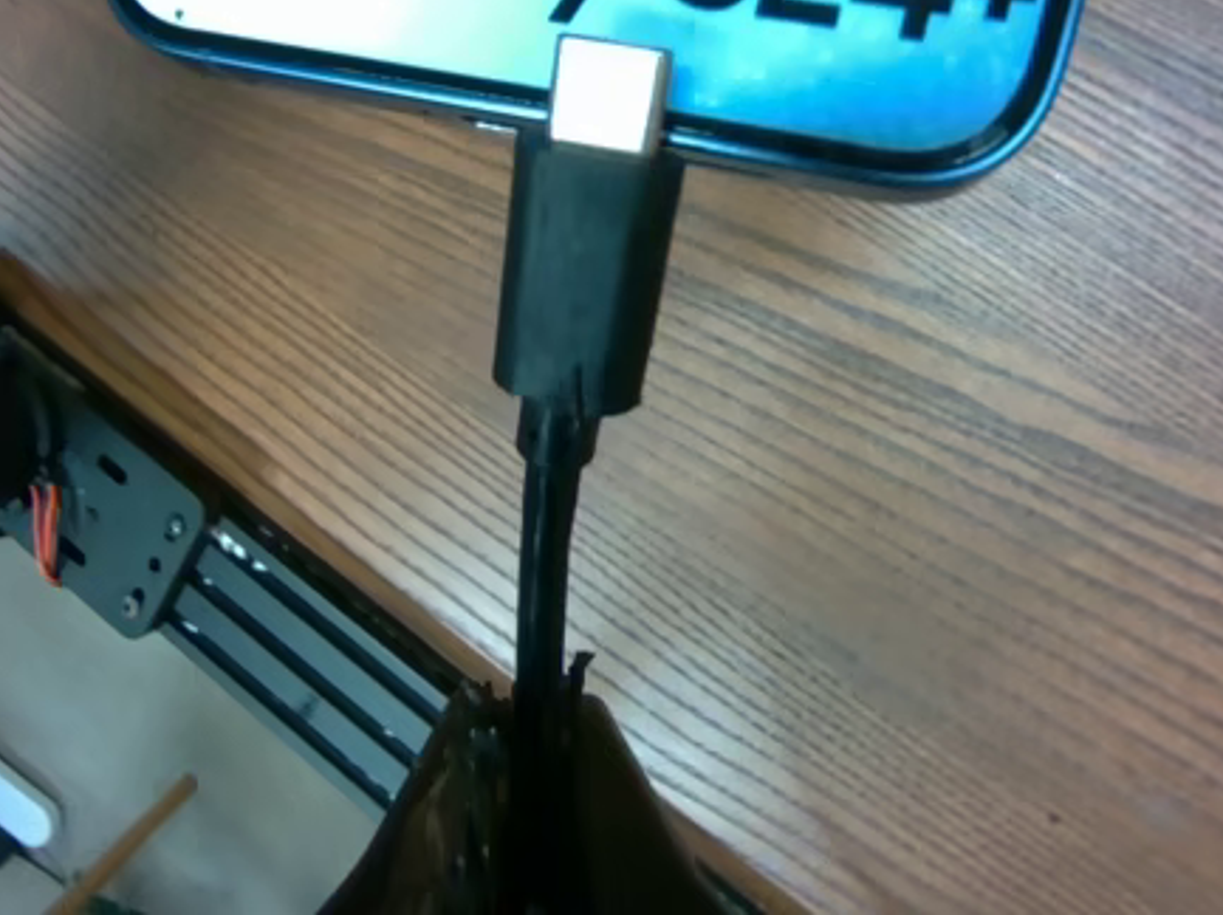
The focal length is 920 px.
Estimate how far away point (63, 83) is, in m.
0.383
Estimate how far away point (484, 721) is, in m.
0.084
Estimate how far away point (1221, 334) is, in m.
0.261
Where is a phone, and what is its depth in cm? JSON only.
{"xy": [862, 21], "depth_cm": 6.2}
